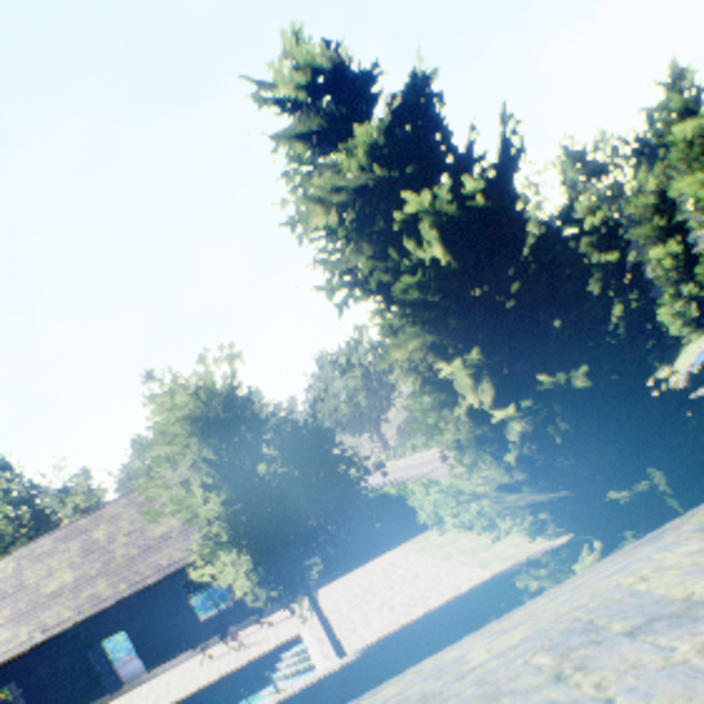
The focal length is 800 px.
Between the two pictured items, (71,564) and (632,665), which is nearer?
(632,665)

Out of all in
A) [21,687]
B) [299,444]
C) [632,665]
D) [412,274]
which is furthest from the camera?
[21,687]

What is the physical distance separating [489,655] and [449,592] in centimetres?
1748

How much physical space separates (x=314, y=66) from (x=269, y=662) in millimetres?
18784

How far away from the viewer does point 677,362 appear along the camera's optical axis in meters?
44.8

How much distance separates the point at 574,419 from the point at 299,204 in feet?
16.7

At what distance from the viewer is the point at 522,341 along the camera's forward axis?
40.5ft

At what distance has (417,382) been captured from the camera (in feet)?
41.5

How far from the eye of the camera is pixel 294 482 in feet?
54.0

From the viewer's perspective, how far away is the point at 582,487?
10.9 metres

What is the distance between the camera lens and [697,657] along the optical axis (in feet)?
8.23

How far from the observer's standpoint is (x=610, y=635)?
119 inches

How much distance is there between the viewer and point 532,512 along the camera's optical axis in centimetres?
1132

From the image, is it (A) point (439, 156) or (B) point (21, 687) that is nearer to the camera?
(A) point (439, 156)

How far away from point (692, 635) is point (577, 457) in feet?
27.3

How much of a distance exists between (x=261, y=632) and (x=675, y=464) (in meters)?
22.1

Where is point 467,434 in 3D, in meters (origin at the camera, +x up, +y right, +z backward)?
(-1.26, 1.67, -11.67)

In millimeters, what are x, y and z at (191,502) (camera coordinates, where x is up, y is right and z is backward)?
(-3185, -3354, -16361)

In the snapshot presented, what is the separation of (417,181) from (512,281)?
2089 millimetres

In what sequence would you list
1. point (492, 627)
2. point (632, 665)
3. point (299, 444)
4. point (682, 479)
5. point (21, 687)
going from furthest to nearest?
point (21, 687) → point (299, 444) → point (682, 479) → point (492, 627) → point (632, 665)

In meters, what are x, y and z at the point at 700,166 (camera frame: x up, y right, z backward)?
(7.59, 14.96, -36.99)

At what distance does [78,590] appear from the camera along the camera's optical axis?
34.6 m

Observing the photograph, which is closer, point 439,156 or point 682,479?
point 682,479
